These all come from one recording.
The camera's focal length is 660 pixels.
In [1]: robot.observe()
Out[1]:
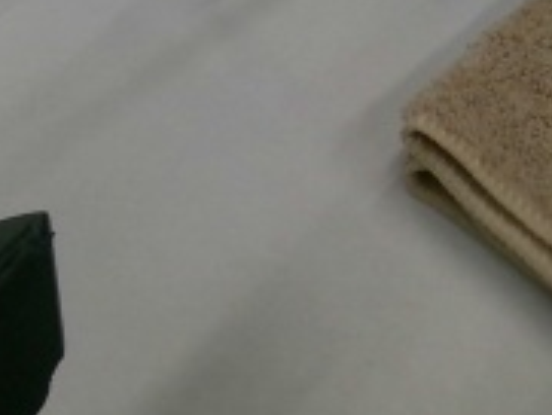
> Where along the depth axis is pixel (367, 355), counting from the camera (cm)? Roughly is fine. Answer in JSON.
{"estimate_cm": 16}
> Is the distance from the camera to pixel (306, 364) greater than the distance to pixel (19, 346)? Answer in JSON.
{"estimate": true}
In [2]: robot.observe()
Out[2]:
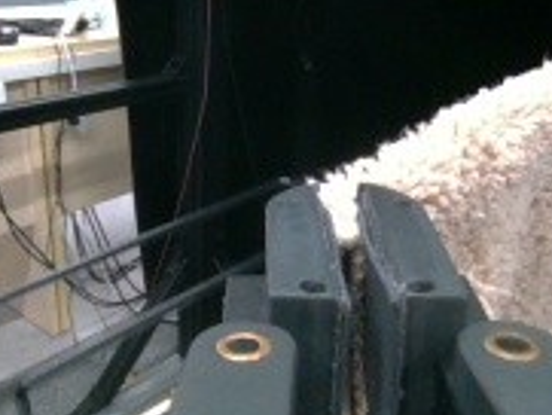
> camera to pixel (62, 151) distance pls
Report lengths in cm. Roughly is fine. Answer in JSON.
{"estimate_cm": 154}
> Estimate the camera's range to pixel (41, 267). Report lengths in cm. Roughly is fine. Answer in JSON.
{"estimate_cm": 160}
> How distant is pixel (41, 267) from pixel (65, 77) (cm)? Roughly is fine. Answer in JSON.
{"estimate_cm": 46}
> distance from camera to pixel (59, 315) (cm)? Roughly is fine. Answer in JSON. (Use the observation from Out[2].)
{"estimate_cm": 166}
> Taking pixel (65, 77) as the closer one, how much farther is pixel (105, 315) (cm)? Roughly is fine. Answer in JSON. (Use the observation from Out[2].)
{"estimate_cm": 27}
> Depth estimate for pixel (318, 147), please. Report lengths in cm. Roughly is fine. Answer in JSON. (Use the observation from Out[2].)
{"estimate_cm": 145}
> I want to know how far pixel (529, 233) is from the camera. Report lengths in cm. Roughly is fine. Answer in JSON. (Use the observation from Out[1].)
{"estimate_cm": 17}
